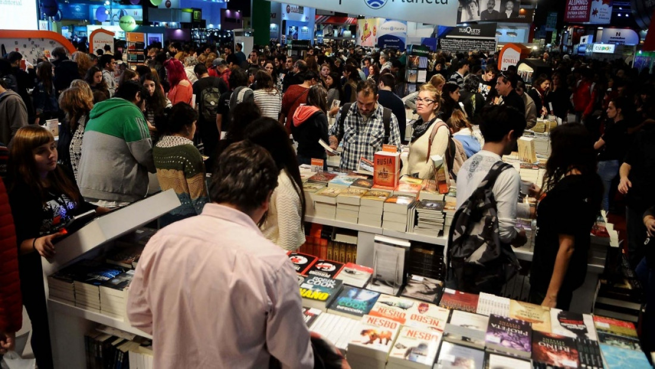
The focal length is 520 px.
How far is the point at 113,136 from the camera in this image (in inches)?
151

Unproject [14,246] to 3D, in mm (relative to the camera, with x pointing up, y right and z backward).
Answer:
(-273, -1381, -2287)

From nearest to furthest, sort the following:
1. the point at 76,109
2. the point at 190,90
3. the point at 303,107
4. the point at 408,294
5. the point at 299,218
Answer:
the point at 408,294
the point at 299,218
the point at 76,109
the point at 303,107
the point at 190,90

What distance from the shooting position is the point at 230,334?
144cm

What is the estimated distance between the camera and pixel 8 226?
2244 mm

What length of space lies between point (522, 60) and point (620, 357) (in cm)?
1073

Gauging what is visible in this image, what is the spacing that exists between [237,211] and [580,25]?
143ft

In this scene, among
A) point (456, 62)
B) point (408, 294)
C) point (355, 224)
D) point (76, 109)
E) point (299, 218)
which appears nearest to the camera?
point (408, 294)

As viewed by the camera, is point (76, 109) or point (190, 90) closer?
point (76, 109)

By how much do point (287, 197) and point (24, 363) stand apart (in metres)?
1.68

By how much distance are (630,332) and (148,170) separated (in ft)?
11.2

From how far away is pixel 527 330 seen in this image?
2.11 meters

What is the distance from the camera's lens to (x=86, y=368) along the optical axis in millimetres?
2672

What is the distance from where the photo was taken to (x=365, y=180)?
159 inches

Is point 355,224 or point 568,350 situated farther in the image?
point 355,224

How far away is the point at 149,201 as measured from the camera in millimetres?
2625

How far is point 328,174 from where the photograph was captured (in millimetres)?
4250

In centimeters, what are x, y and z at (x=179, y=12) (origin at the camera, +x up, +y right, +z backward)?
(1025, -881, -3086)

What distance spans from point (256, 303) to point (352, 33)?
43.1 meters

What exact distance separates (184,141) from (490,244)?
2261 millimetres

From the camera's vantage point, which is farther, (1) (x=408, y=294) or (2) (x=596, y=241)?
(2) (x=596, y=241)

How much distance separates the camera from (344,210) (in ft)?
12.1

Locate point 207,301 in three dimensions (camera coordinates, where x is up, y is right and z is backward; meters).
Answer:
(-0.32, -0.33, -1.44)
